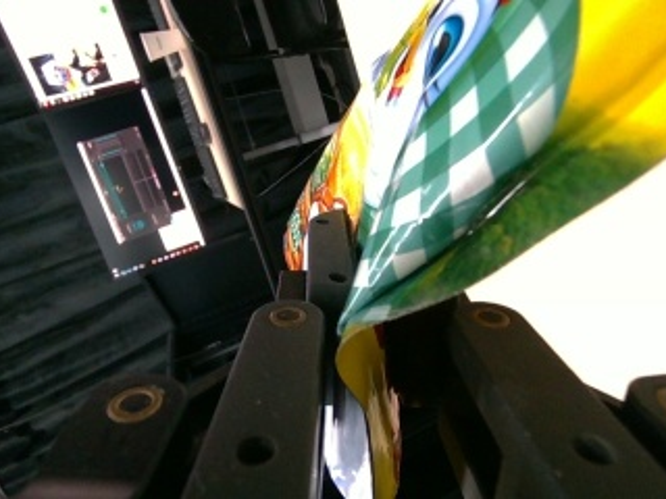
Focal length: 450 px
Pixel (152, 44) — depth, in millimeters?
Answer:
1208 mm from the camera.
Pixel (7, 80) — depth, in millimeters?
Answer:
1721 mm from the camera.
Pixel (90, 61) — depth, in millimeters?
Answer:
1418 mm from the camera.
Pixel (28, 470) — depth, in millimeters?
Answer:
2066 mm from the camera.
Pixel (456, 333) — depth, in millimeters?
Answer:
76 mm from the camera.
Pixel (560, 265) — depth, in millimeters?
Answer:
378 mm from the camera.
